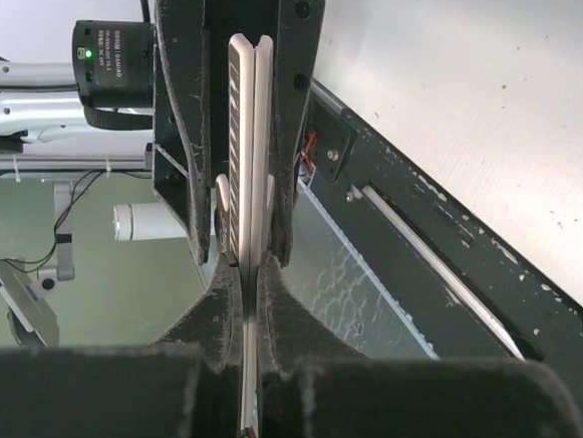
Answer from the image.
Measured from the camera, pixel <142, 231> is 789 mm away.
The distance from the camera to pixel <169, 285> is 1063 mm.
The distance from the camera to pixel <463, 329> is 377 mm.
The depth of pixel <470, 191> is 370 mm.
Pixel <117, 77> has a depth from the camera of 263 mm.
The camera sees pixel <162, 21> at a depth of 176 mm.
